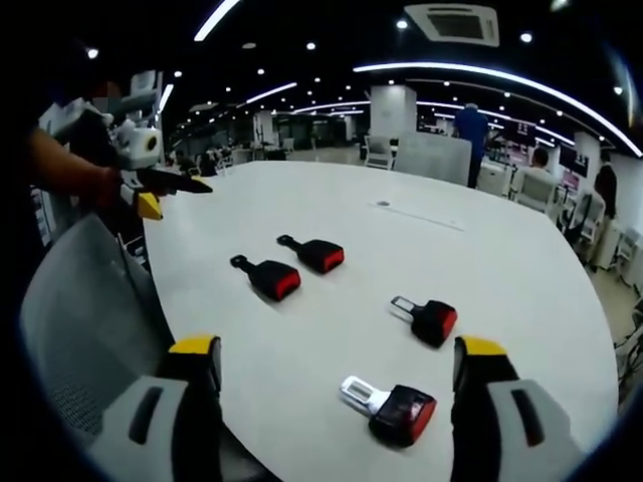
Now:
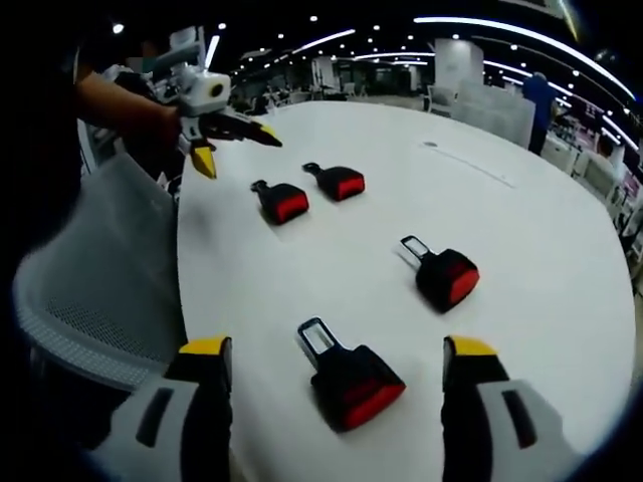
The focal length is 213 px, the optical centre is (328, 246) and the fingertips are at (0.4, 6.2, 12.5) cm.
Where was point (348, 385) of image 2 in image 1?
[403, 413]
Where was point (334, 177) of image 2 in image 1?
[316, 252]
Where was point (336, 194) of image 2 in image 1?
[321, 267]
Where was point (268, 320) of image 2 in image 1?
[307, 392]
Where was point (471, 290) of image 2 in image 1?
[453, 326]
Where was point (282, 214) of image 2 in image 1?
[280, 292]
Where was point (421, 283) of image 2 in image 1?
[416, 331]
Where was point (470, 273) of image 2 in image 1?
[451, 314]
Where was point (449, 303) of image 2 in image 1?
[442, 340]
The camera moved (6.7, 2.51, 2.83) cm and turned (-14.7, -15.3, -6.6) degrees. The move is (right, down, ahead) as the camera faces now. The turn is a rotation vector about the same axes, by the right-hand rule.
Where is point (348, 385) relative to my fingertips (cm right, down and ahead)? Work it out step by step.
Match in image 1: (403, 413)
Lens distortion: too large to triangulate
Depth: about 10.4 cm
Right of the camera: about 1.1 cm
Down from the camera: about 8.1 cm
Offset = (right, down, depth) - fingertips = (1.1, 8.1, 10.4) - (0.4, 6.2, 12.5) = (0.7, 1.9, -2.1) cm
Between the fingers? no
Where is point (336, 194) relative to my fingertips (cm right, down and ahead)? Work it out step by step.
Match in image 1: (321, 267)
Lens distortion: small
With the camera's turn undone = (321, 267) rotated by (14.7, 15.3, 6.6) degrees = (380, 214)
Shift in x = 380 - 336 = 44 px
Pixels from centre = 380 - 328 = 52 px
Depth = (focal length * move right - pixels from centre * move ahead) / shift = (213 * 6.7 - 52 * 2.83) / 44 = (1427.1 - 147.16) / 44 = 1279.94 / 44 = 29.1 cm
Right of the camera: about 1.1 cm
Down from the camera: about -7.3 cm
Offset = (right, down, depth) - fingertips = (1.1, -7.3, 29.1) - (0.4, 6.2, 12.5) = (0.7, -13.5, 16.6) cm
Between the fingers? no
